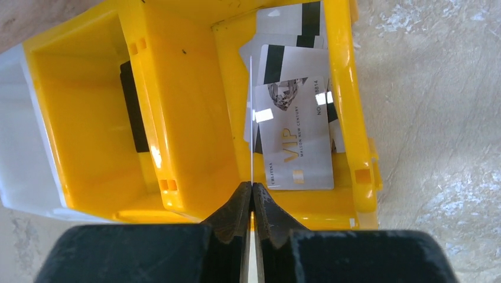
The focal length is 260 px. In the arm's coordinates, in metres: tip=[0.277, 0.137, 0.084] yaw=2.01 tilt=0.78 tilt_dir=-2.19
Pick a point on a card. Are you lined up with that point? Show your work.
Card: pixel (291, 104)
Where the gripper would land if lowered straight down: (287, 166)
Offset right in the image ≈ 0.002 m
Offset up in the image ≈ 0.050 m
Image right, in the arm's axes = (cos(yaw), sin(yaw)) = (cos(2.01), sin(2.01)) = (-0.425, 0.905)
Image up, in the arm's axes = (-sin(yaw), cos(yaw)) = (-0.905, -0.425)
Move = offset right × image right + offset up × image up = 0.002 × (-0.425, 0.905) + 0.050 × (-0.905, -0.425) = (-0.046, -0.019) m
New position = tip + move = (0.277, 0.137) + (-0.046, -0.019) = (0.231, 0.118) m
Distance to move = √((-0.046)² + (-0.019)²) = 0.050 m
Lined up (within 0.02 m)? 0.050 ≥ 0.02, so no
